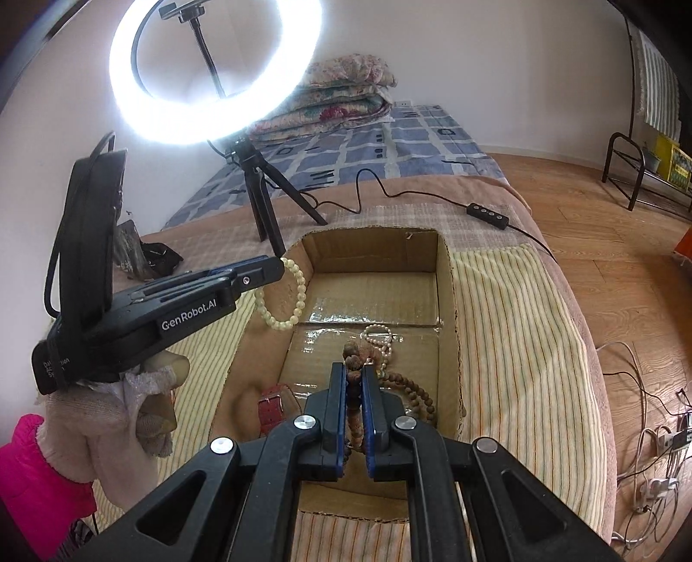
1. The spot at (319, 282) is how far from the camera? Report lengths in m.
0.328
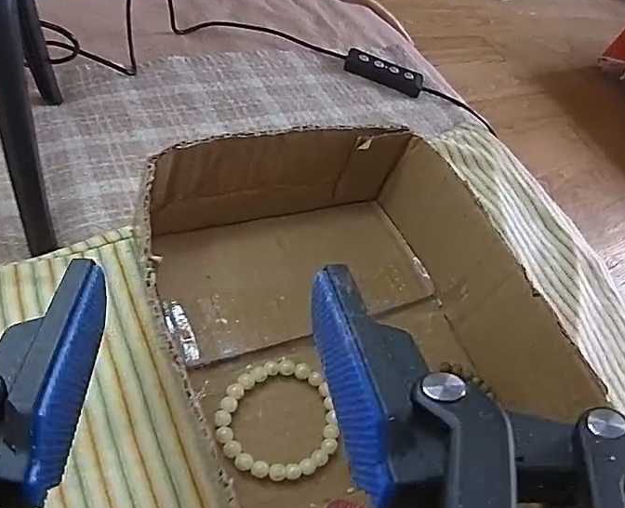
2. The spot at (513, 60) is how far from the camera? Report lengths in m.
1.353
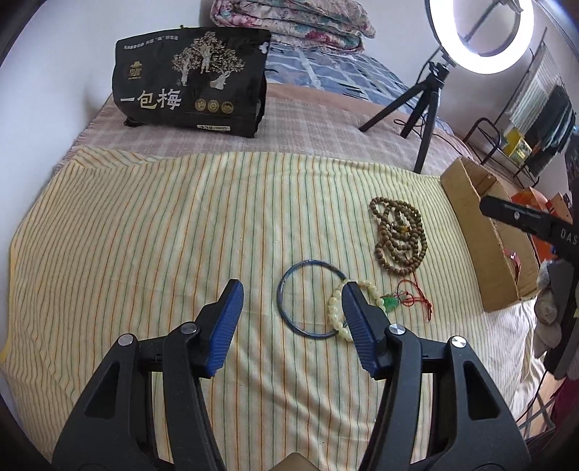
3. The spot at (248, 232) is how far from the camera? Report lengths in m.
0.204
